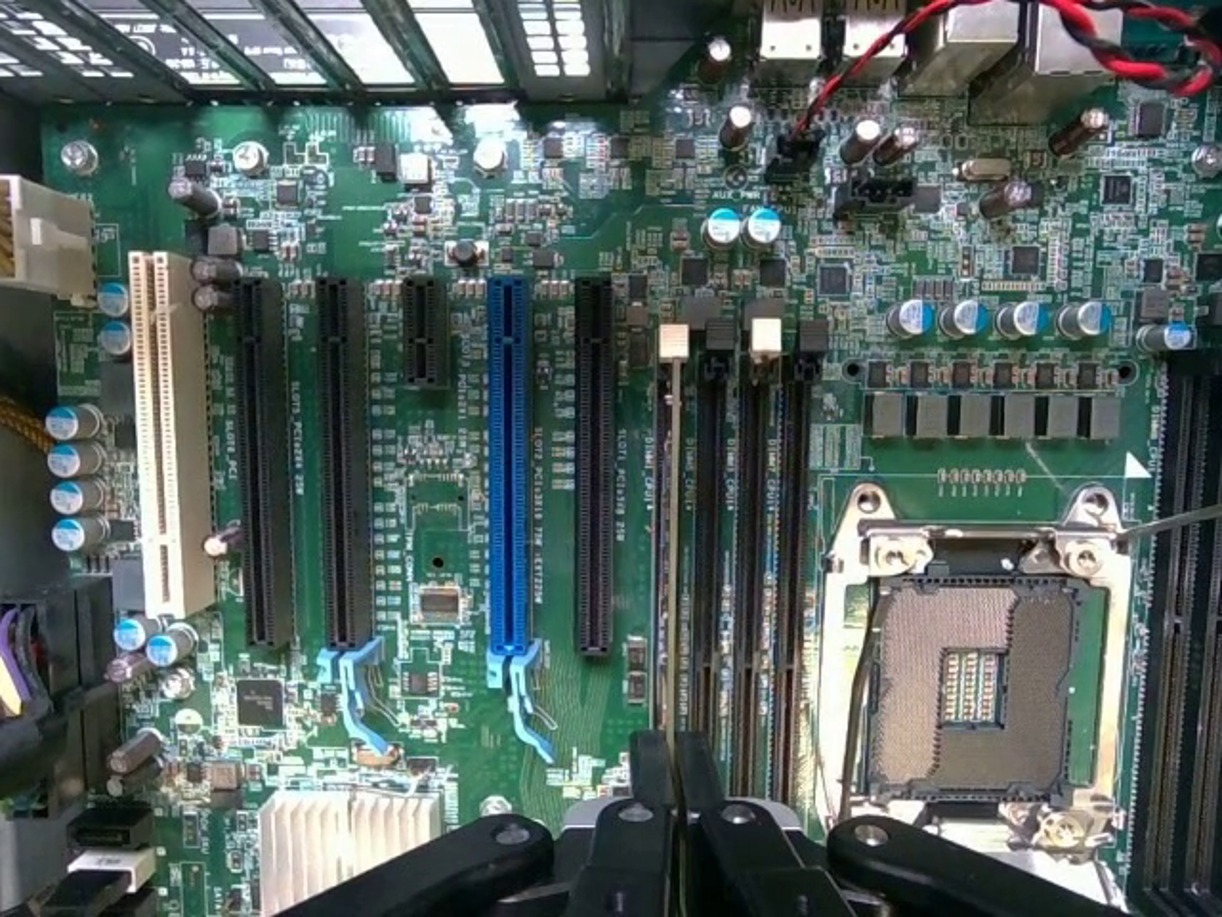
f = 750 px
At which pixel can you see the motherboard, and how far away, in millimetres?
(438, 518), 191 mm
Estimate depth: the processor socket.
190 mm or so.
